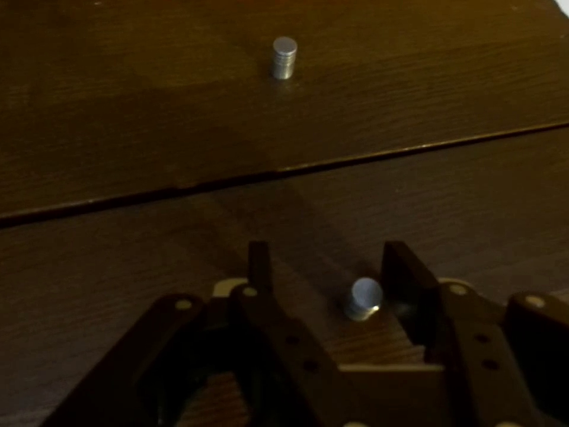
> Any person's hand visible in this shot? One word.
No
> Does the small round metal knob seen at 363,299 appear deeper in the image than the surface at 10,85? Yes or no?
No
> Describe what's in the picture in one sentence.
A robot gripper is over a dark wooden surface with two small silvery cylinders, one near its fingers and one further away.
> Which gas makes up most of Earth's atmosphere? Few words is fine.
Nitrogen
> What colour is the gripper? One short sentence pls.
The gripper is black.
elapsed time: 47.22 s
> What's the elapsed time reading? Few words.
47.22 s
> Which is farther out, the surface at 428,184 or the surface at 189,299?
surface at 428,184
